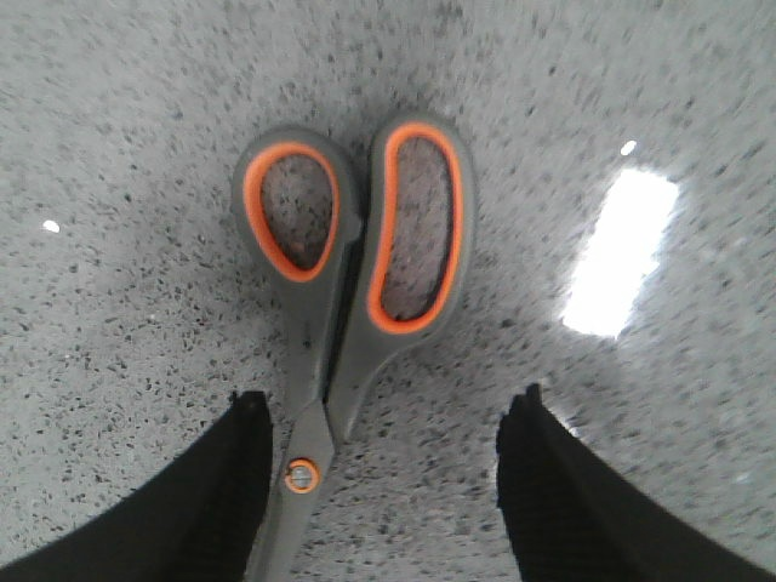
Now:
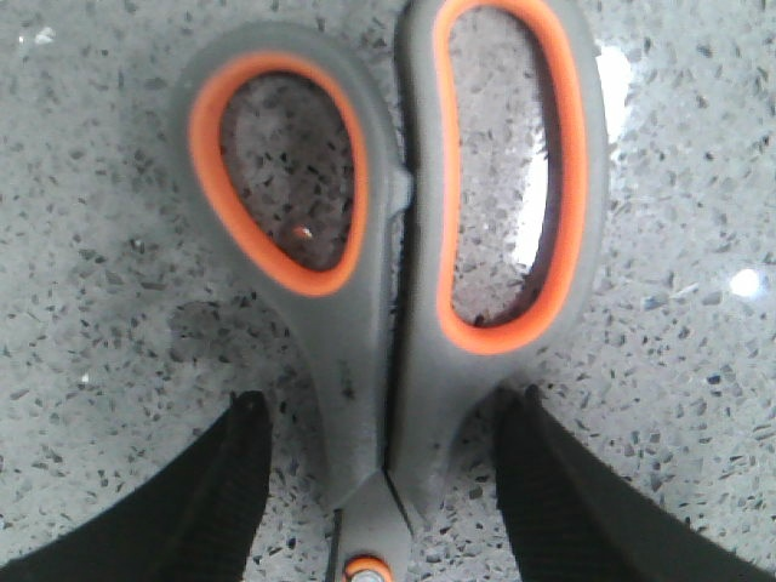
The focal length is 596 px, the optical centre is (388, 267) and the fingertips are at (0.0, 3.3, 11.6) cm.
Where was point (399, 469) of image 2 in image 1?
[332, 401]
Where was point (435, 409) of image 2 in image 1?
[358, 363]
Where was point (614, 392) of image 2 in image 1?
[478, 378]
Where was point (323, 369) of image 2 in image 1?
[294, 326]
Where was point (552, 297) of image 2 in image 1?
[436, 304]
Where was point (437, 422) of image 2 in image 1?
[358, 372]
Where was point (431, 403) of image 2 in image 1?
[356, 358]
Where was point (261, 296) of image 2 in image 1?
[268, 280]
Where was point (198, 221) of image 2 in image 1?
[239, 228]
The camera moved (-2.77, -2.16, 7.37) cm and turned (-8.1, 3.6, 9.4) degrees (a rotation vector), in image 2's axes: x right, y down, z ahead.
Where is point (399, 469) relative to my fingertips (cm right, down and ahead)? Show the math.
Match in image 1: (332, 401)
Lens distortion: small
Without the rotation = (332, 401) rotated by (8.1, -3.6, -9.4) degrees = (311, 326)
Disparity in y = 326 - 469 = -143 px
Pixels from centre = 326 - 267 = 59 px
Depth = (focal length × move down - pixels from centre × move ahead) / disparity = (596 × (-2.16) - 59 × 7.37) / (-143) = (-1287.36 - 434.83) / (-143) = -1722.19 / (-143) = 12.0 cm
Right of the camera = (x - centre x) × depth / focal length = (399 - 388) × 12.0 / 596 = 0.2 cm
Down from the camera = (y - centre y) × depth / focal length = (469 - 267) × 12.0 / 596 = 4.1 cm
Offset = (right, down, depth) - fingertips = (0.2, 4.1, 12.0) - (0.0, 3.3, 11.6) = (0.2, 0.8, 0.4) cm
Is that point where the fingertips would close? yes
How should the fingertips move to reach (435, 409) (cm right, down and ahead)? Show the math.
Match in image 1: (358, 363)
Lens distortion: small
Without the rotation = (358, 363) rotated by (8.1, -3.6, -9.4) degrees = (330, 285)
Disparity in y = 285 - 409 = -124 px
Pixels from centre = 285 - 267 = 18 px
Depth = (focal length × move down - pixels from centre × move ahead) / disparity = (596 × (-2.16) - 18 × 7.37) / (-124) = (-1287.36 - 132.66) / (-124) = -1420.02 / (-124) = 11.5 cm
Right of the camera = (x - centre x) × depth / focal length = (435 - 388) × 11.5 / 596 = 0.9 cm
Down from the camera = (y - centre y) × depth / focal length = (409 - 267) × 11.5 / 596 = 2.7 cm
Offset = (right, down, depth) - fingertips = (0.9, 2.7, 11.5) - (0.0, 3.3, 11.6) = (0.9, -0.6, -0.1) cm
Is that point where the fingertips would close? yes
